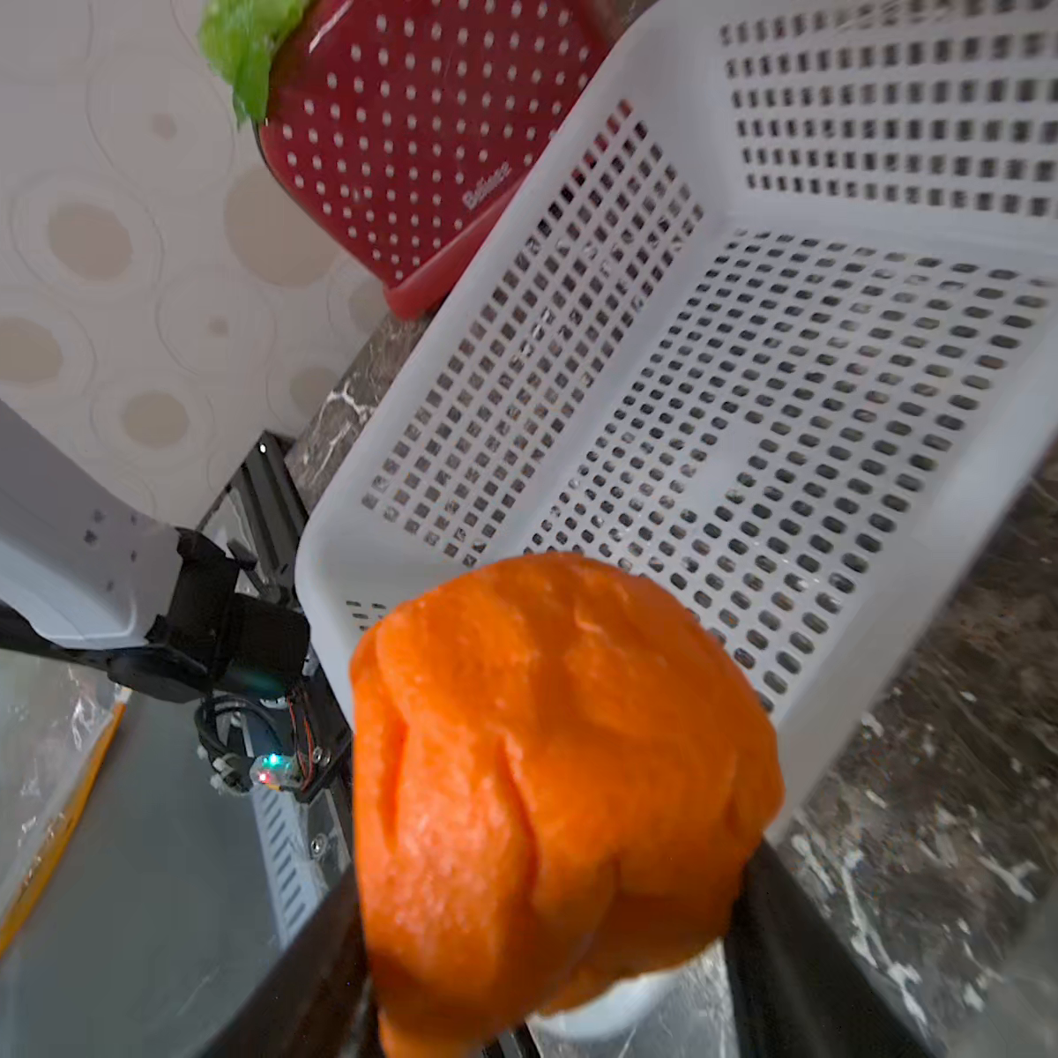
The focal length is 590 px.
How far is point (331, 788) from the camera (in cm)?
38.3
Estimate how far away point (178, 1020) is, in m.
0.389
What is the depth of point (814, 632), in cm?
24.7
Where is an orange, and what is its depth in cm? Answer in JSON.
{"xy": [562, 778], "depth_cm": 7.0}
